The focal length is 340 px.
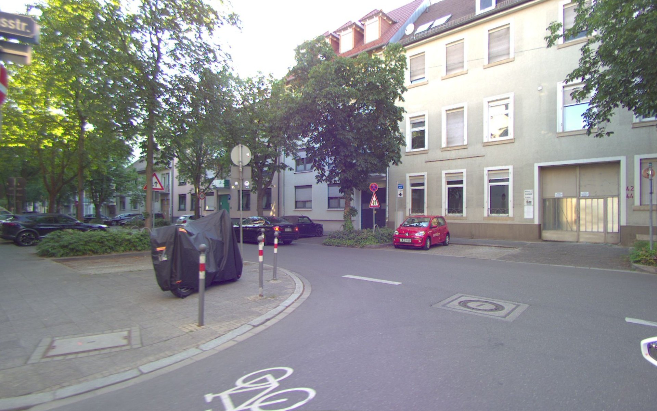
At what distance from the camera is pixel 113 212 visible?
62261mm

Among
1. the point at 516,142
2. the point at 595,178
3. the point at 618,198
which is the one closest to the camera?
the point at 618,198

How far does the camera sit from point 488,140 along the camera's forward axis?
1849 cm

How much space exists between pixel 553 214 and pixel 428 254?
9.03 m

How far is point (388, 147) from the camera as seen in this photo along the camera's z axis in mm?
15901

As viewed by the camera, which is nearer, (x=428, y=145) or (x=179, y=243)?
(x=179, y=243)

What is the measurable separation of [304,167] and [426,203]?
1124cm

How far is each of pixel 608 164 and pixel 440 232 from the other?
8.23 m

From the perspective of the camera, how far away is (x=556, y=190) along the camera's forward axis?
55.7 ft

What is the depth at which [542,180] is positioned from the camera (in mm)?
17371

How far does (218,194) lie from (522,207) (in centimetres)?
2949

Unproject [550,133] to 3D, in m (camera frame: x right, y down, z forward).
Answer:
(10.81, -3.53, 16.61)

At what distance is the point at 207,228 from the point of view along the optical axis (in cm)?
678

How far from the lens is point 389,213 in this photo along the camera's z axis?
22.6m

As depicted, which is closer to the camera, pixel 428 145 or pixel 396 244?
pixel 396 244

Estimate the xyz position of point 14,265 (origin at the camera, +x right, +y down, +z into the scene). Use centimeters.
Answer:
(-801, 140, 853)

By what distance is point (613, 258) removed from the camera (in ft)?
36.5

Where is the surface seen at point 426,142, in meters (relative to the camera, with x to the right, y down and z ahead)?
(5.93, -3.88, 20.89)

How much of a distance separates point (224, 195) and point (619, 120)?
32005mm

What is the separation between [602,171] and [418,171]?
9.02 metres

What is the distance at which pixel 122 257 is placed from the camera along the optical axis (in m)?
11.2

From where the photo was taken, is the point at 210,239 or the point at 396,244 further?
the point at 396,244

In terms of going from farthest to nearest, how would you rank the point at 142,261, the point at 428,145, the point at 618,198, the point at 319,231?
1. the point at 319,231
2. the point at 428,145
3. the point at 618,198
4. the point at 142,261
